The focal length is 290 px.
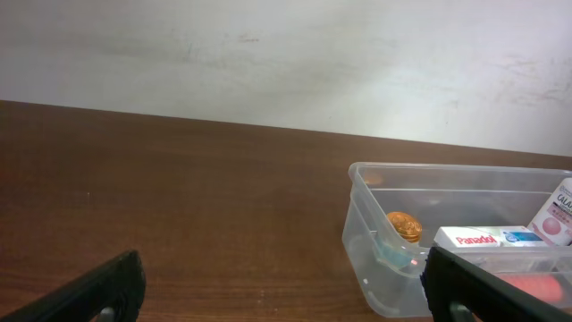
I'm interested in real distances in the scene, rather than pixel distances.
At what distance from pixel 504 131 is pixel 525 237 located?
42.4 centimetres

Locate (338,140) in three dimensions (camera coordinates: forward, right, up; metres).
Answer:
(0.615, 0.109, 0.045)

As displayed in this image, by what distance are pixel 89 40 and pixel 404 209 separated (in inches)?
24.15

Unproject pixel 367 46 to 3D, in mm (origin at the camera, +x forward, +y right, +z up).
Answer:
(569, 159, 228)

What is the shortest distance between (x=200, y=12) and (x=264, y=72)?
15.7 cm

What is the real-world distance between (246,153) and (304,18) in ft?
0.90

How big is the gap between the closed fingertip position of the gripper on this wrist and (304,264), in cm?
23.8

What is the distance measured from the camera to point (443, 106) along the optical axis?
639 mm

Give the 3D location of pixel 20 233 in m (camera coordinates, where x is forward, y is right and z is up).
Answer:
(0.303, -0.282, -0.075)

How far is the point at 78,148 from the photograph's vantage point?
1.508 ft

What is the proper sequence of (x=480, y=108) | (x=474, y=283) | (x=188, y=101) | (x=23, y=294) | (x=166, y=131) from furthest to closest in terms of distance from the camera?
(x=480, y=108), (x=188, y=101), (x=166, y=131), (x=23, y=294), (x=474, y=283)

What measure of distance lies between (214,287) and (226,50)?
43.9cm

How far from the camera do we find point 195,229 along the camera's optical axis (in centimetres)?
34.2

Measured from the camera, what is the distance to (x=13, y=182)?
370 millimetres

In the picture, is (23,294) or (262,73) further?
(262,73)

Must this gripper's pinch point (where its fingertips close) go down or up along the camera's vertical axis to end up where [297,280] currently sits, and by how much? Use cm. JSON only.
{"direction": "down", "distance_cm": 8.9}

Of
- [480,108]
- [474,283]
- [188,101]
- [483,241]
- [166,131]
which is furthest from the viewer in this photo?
[480,108]

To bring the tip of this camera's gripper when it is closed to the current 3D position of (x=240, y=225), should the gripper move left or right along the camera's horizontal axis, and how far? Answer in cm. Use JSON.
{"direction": "left", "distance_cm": 5.6}

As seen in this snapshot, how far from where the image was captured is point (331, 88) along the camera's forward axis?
60.6 cm

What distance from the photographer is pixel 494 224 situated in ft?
1.32

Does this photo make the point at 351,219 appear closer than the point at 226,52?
Yes

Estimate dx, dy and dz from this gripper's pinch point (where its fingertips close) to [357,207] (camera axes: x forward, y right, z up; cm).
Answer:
(21.1, 7.5, -1.5)

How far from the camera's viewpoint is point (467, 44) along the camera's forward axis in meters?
0.58

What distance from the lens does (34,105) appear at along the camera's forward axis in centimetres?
56.8

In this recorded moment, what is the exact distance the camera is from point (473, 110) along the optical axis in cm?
64.7

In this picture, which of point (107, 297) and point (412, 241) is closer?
point (107, 297)
